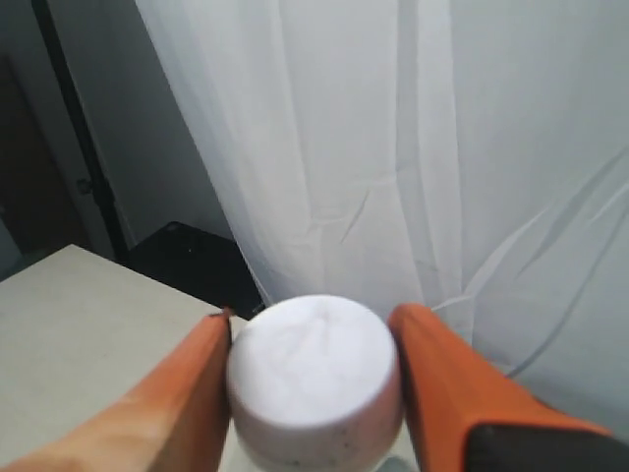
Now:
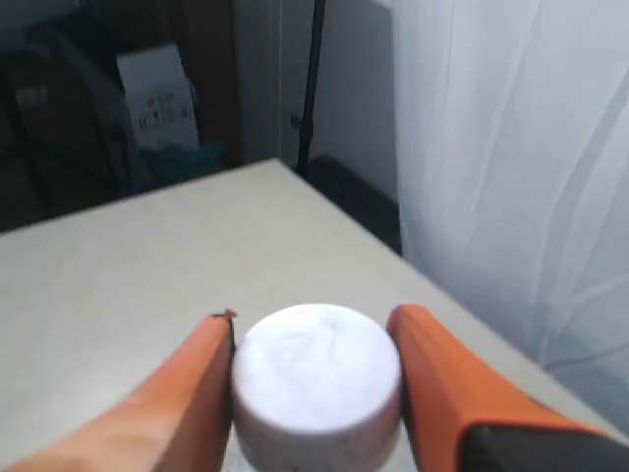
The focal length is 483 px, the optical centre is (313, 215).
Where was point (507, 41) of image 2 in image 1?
out of view
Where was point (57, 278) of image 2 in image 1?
out of view
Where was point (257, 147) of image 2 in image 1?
[108, 241]
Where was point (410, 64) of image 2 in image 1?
[169, 60]
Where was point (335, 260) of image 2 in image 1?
[151, 352]
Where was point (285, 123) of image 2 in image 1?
[126, 203]
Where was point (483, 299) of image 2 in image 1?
hidden
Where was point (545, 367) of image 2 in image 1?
hidden
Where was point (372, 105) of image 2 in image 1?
[198, 148]
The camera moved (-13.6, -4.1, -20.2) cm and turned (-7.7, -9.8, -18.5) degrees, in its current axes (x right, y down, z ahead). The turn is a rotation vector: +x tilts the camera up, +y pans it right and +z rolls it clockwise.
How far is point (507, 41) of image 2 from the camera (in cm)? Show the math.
Same point in image 1: out of view, so can't triangulate
Depth by eye ≈ 56.6 cm
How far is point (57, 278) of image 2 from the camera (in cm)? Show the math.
Same point in image 1: out of view, so can't triangulate
Depth by eye ≈ 66.5 cm
